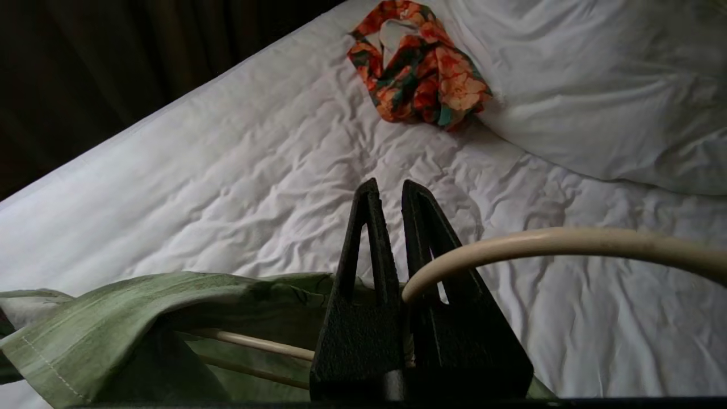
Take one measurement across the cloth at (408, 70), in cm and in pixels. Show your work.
Actual size ~ 21.6 cm
Edge pixels: (371, 96), (451, 42)
Apparent size = sqrt((451 - 371)**2 + (96 - 42)**2) = 97 px
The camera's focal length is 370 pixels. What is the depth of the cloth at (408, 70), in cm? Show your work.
Depth = focal length * actual size / apparent size = 370 * 21.6 / 97 = 82.4 cm
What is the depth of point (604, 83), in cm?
67.9
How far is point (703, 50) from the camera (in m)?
0.67
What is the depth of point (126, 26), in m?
1.42
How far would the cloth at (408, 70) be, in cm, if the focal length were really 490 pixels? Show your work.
Depth = focal length * actual size / apparent size = 490 * 21.6 / 97 = 109.1 cm
